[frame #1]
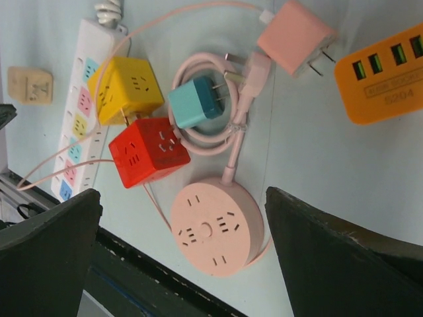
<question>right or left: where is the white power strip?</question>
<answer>left</answer>
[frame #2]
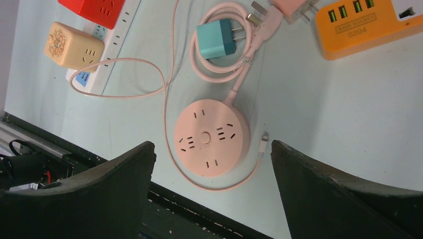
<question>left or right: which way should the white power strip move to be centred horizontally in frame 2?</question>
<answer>right</answer>
